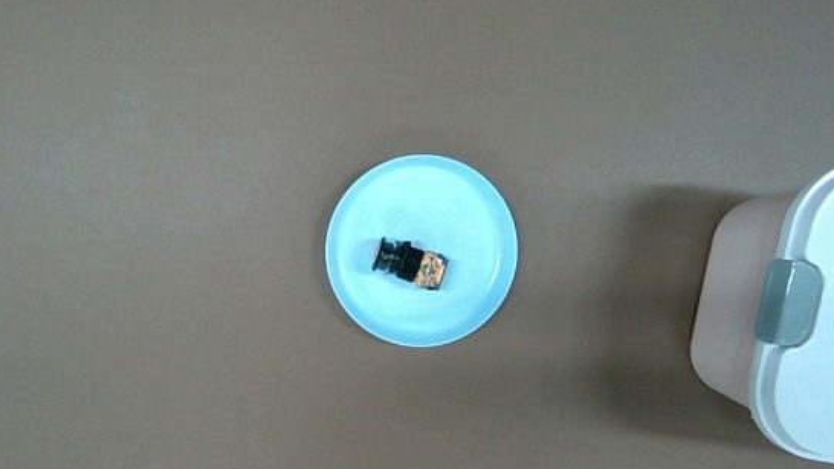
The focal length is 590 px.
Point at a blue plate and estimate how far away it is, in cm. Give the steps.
Pixel: (429, 200)
Edges: (353, 318), (490, 182)
Span in pixels = √((490 - 353)² + (318 - 182)²) = 193 px
Physical span ≈ 18.6 cm
Depth = focal length · physical span / span in pixels = 590 · 18.6 / 193 = 56.9 cm
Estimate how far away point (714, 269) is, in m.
0.57
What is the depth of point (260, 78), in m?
0.57
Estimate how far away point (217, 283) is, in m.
0.59
